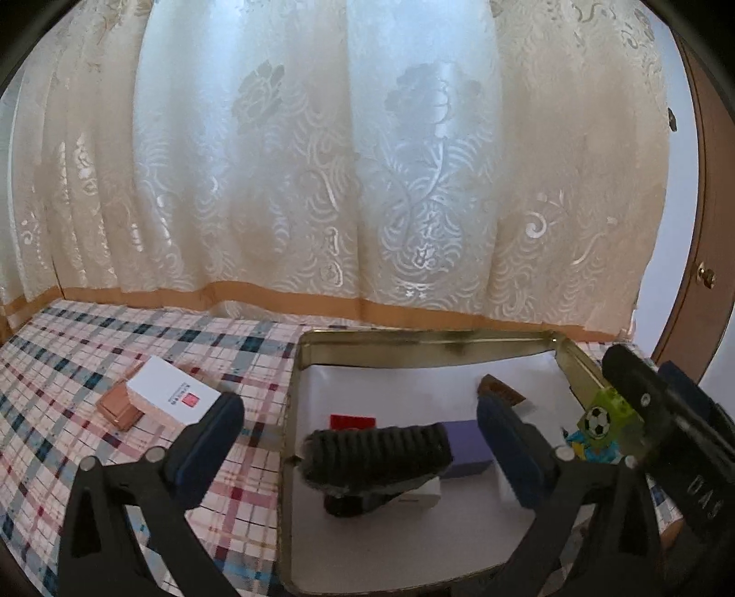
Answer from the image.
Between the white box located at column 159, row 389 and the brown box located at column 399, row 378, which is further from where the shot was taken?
The brown box
